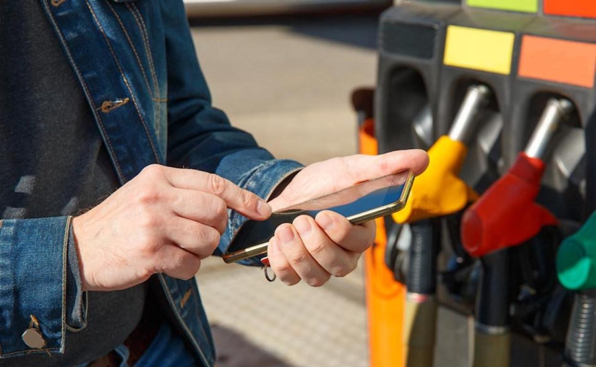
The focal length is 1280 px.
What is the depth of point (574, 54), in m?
1.100
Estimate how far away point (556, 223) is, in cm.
116.0
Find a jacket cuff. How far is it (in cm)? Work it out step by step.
Pixel: (263, 190)
Edges: (220, 254), (280, 159)
Size in pixels = sqrt((280 - 220)^2 + (254 - 159)^2) = 112 px
Physical size ≈ 8.9 cm
Distance from the camera = focal length * physical size / size in pixels = 1280 * 8.9 / 112 = 101.7 cm
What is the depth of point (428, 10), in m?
1.270
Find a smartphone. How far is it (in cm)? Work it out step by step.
Pixel: (337, 202)
Edges: (223, 256), (412, 181)
Size in pixels = sqrt((412 - 223)^2 + (256 - 181)^2) = 203 px
Physical size ≈ 14.6 cm
Distance from the camera = focal length * physical size / size in pixels = 1280 * 14.6 / 203 = 92.1 cm
